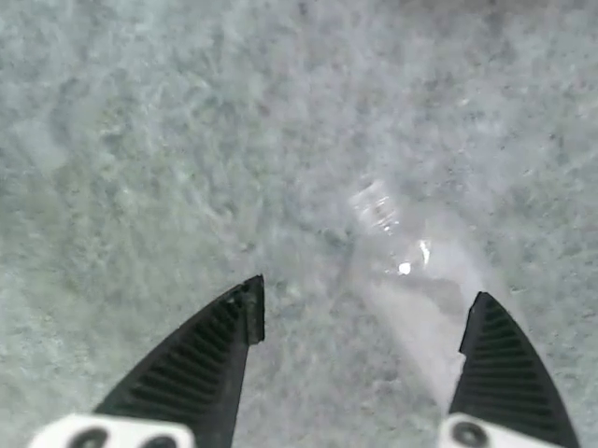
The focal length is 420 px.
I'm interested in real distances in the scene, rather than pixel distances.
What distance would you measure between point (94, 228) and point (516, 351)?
0.536 ft

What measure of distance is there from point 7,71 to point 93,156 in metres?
0.042

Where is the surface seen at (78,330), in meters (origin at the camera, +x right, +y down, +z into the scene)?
(-0.111, 0.051, 0.204)

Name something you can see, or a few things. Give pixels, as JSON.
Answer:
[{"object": "uncapped clear bottle", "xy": [411, 281]}]

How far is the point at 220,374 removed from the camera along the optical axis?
0.314 feet

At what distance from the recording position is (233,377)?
0.100m

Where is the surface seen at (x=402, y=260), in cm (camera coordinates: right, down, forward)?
(4.0, 1.5, 17.6)

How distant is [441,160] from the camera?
0.518 feet

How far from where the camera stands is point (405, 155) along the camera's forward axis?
15.8cm

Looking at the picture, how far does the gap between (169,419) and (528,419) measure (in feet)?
0.222

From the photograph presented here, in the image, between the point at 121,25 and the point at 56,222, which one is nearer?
the point at 121,25

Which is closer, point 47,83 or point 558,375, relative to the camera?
point 47,83

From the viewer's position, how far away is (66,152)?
0.166 m

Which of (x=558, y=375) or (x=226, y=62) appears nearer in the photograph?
(x=226, y=62)

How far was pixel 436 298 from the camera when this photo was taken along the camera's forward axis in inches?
7.20

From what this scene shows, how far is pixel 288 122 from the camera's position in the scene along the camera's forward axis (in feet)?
0.512

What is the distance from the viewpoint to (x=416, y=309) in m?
0.186

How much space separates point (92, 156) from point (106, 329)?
0.283ft
